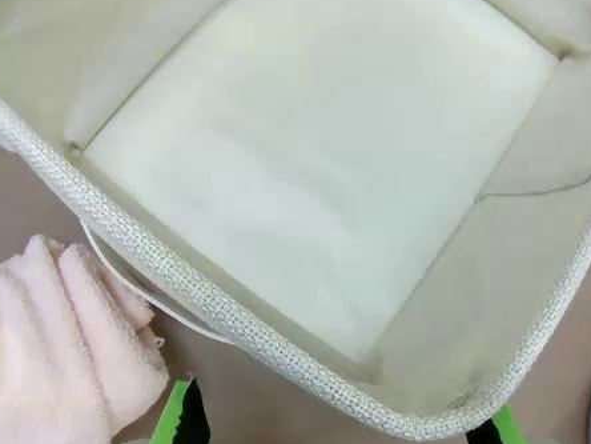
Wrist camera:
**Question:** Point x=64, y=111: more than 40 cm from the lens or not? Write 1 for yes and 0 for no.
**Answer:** 0

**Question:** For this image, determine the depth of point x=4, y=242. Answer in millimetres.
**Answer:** Estimated at 249 mm.

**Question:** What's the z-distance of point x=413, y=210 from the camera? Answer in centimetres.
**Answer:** 26.4 cm or so.

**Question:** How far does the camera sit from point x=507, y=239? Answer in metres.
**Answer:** About 0.192 m from the camera.

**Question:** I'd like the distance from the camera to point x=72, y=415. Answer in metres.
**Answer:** 0.163 m or so.

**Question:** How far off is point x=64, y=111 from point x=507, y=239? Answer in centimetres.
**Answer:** I get 21.8 cm.

